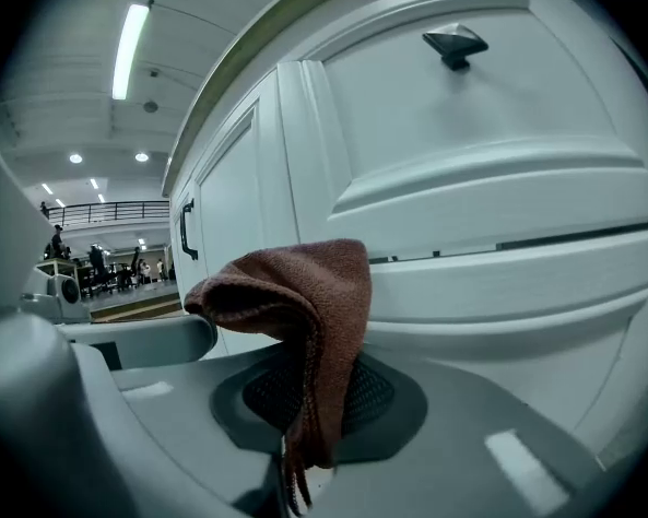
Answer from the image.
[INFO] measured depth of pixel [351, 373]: 3.2 inches
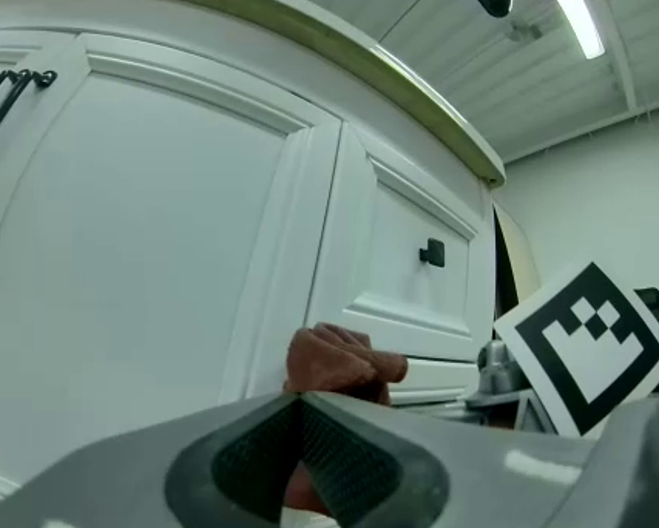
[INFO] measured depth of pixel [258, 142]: 7.2 inches
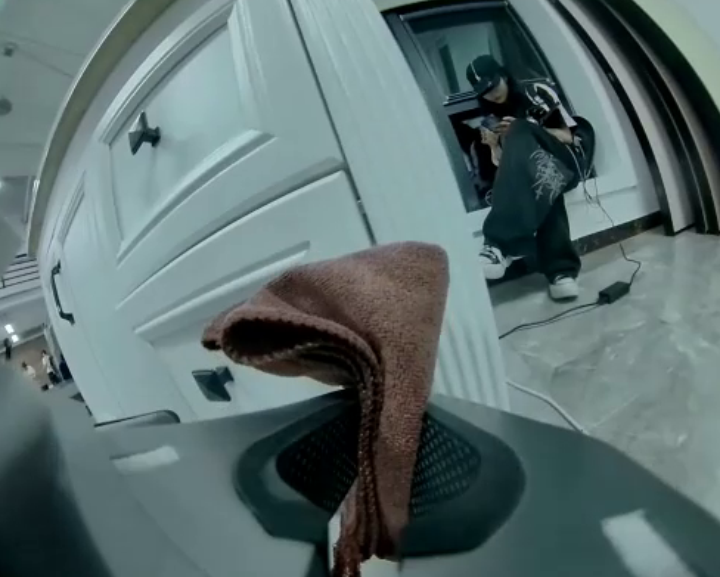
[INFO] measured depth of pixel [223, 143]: 4.8 inches
